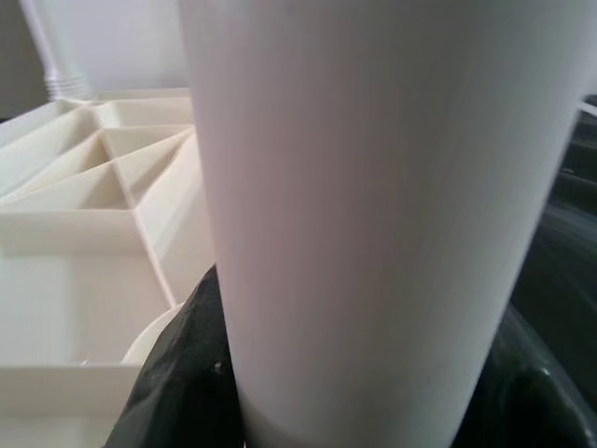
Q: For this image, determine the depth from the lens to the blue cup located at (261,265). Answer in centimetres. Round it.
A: not in view
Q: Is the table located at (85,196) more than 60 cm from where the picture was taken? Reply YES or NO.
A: NO
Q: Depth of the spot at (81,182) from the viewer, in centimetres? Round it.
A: 28 cm
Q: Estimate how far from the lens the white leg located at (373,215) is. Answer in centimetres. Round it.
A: 5 cm
